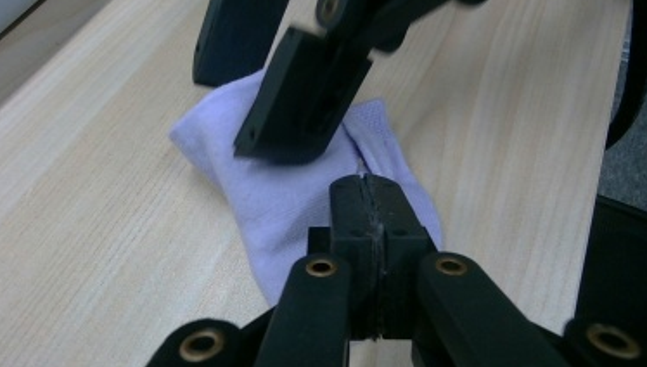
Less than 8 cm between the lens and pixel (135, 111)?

no

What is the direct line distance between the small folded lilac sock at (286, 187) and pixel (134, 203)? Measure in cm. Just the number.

6.4

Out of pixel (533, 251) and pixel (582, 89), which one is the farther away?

pixel (582, 89)

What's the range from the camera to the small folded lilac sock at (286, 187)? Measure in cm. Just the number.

11.5

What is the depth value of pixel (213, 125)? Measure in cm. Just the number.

12.2

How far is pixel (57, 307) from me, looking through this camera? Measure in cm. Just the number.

12.4

